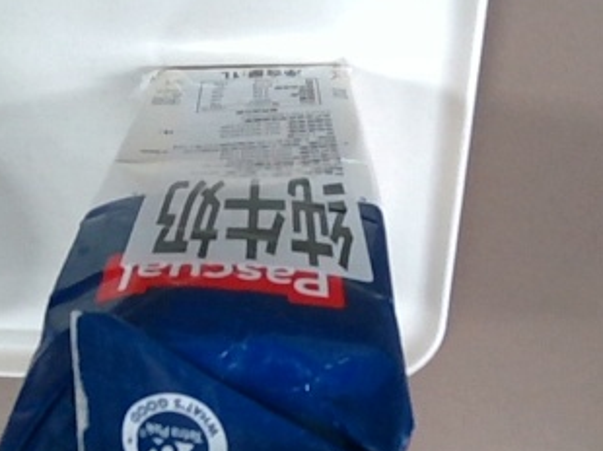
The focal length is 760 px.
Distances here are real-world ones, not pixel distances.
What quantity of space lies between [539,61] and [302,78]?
3.36 inches

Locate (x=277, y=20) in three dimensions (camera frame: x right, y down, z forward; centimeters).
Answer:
(-0.9, -7.1, 26.6)

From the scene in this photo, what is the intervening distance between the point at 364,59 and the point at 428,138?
0.04 m

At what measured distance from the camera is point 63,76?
278 mm

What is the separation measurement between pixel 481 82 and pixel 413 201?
0.170ft

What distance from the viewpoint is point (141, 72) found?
277 millimetres

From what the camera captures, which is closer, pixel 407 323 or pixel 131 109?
pixel 131 109

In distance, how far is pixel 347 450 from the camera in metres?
0.12

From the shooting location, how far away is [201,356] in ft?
0.39

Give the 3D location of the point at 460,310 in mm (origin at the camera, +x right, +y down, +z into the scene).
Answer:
(69, 37, 328)

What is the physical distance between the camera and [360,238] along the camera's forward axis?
0.511 feet

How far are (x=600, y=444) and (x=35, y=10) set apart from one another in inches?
12.48

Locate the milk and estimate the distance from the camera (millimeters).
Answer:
[232, 356], 120 millimeters

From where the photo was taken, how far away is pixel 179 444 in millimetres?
115

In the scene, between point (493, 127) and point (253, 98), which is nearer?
point (253, 98)

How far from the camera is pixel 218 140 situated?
0.21m

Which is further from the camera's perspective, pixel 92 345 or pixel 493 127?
pixel 493 127

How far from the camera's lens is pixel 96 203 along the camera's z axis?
0.567ft
